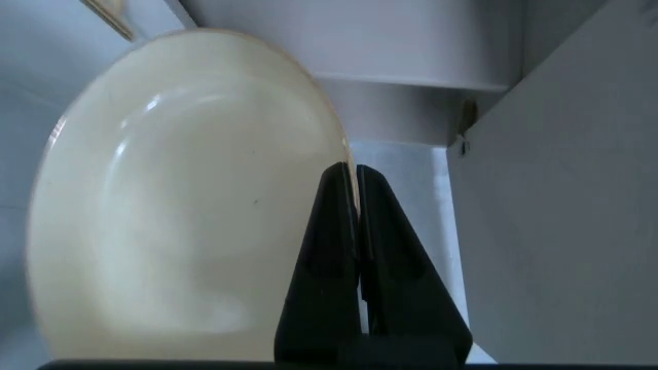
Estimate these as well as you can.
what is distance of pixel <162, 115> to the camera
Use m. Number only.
0.165
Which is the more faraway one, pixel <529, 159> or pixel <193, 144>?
pixel <529, 159>
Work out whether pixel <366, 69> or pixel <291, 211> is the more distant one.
pixel <366, 69>
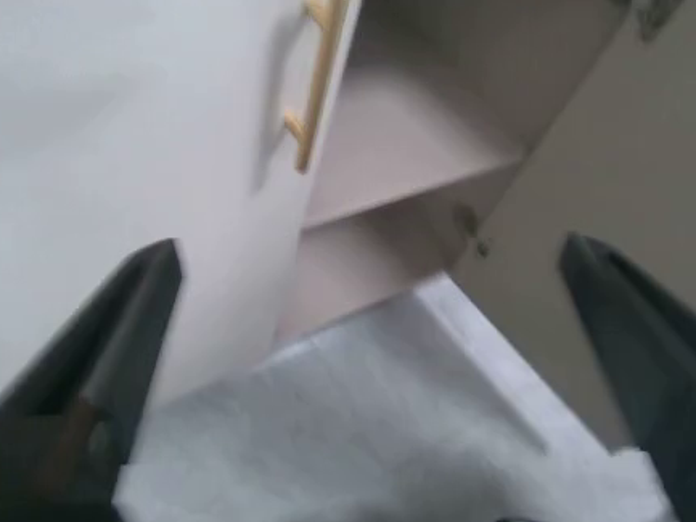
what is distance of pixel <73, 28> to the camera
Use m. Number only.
0.232
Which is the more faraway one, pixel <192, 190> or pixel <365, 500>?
pixel <365, 500>
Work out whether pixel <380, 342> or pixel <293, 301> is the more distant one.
pixel <380, 342>
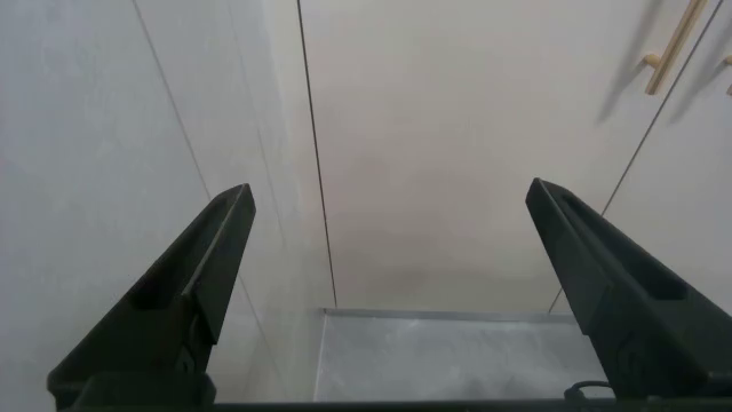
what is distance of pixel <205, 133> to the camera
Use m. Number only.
0.228
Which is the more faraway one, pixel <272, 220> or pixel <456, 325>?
pixel <456, 325>
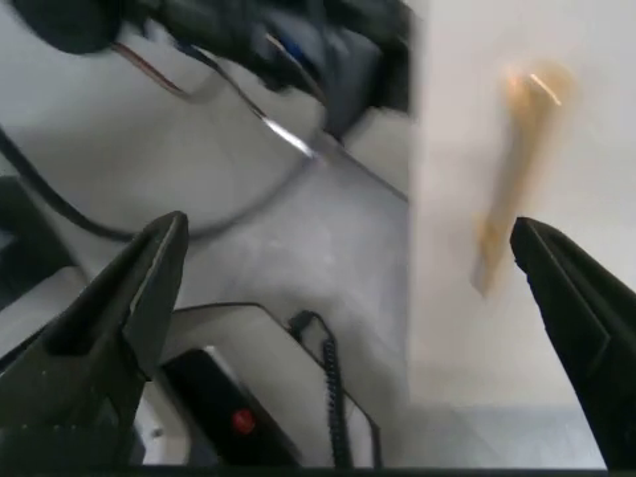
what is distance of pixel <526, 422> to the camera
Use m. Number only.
0.713
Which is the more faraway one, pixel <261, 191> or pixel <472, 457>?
pixel <261, 191>
